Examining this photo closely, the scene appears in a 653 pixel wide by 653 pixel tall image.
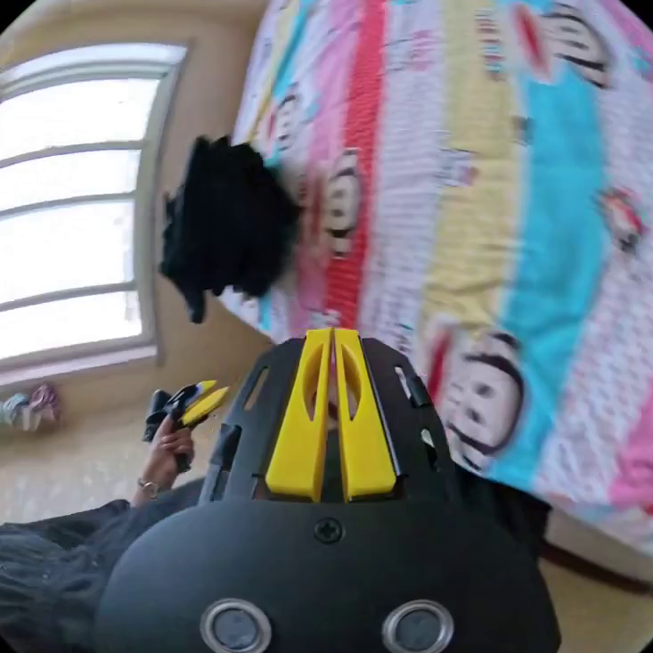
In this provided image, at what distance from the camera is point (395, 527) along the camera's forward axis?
0.138 feet

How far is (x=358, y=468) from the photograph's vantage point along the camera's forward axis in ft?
0.202

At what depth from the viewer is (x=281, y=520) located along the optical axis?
44mm

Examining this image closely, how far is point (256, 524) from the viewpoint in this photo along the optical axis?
43 mm

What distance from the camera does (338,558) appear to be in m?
0.037

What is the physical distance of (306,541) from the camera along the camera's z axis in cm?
4.0

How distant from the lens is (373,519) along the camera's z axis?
0.044 meters
